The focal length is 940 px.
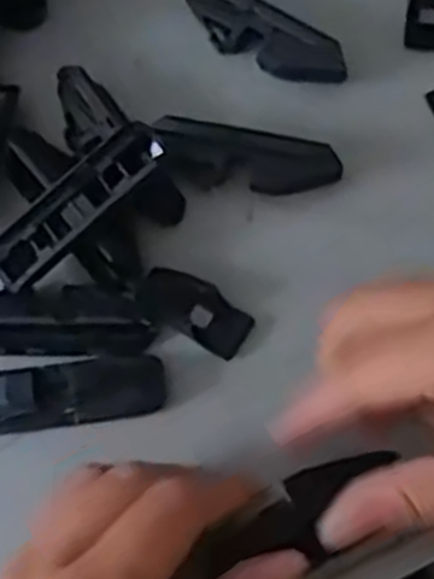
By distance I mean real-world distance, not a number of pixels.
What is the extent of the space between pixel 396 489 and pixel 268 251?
0.361 ft

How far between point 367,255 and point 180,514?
0.128 meters

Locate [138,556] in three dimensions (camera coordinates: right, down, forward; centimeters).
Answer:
(-2.1, 7.1, 25.3)

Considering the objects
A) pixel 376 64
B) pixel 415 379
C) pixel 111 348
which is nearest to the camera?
pixel 415 379

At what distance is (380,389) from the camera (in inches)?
10.86

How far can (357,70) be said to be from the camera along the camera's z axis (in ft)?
1.221

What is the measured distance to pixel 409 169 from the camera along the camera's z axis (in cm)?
35.6

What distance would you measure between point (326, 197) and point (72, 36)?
4.89 inches

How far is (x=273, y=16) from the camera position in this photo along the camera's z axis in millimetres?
364

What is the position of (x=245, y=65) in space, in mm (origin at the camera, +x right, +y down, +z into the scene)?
(11, -89, 375)

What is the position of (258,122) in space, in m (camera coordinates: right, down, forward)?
(0.016, -0.065, 0.366)

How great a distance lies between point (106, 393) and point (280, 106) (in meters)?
0.132

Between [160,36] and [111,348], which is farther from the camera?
[160,36]

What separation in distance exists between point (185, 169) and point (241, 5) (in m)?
0.070

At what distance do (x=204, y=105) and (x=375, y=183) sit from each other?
0.074 meters

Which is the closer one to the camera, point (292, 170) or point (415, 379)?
point (415, 379)

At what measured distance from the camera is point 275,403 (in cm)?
33.2

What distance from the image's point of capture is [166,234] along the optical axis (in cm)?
35.2

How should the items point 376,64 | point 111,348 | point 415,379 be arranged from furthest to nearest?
point 376,64 → point 111,348 → point 415,379

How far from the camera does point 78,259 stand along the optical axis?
0.346 meters

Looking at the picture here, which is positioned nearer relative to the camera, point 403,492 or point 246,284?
point 403,492

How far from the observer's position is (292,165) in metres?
0.347

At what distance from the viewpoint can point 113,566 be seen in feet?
0.816
